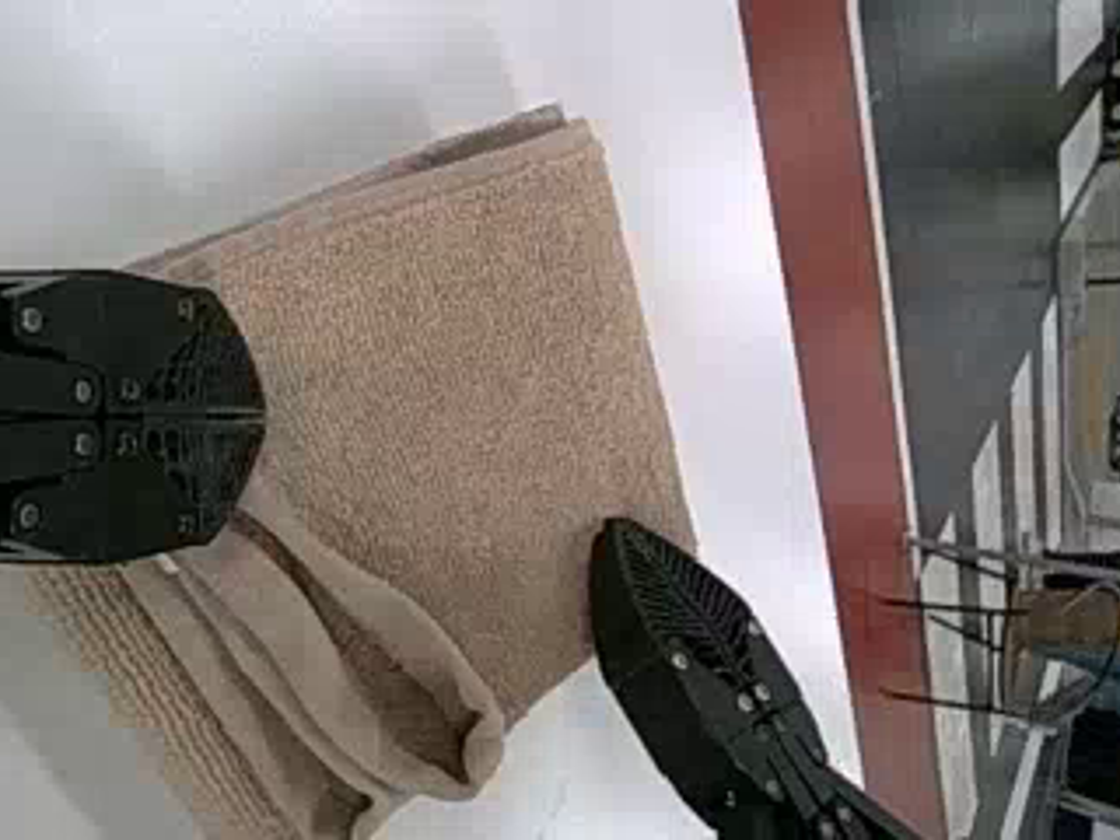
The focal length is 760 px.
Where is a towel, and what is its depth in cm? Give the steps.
Location: (428, 607)
Edge pixels: (61, 627), (655, 389)
Apparent size = √((655 − 61)² + (627 − 389)²) = 640 px
Physical size ≈ 19.1 cm
Depth = focal length × physical size ÷ apparent size = 760 × 19.1 ÷ 640 = 22.7 cm
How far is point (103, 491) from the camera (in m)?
0.14
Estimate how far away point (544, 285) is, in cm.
23.7
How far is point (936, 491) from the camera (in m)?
3.66
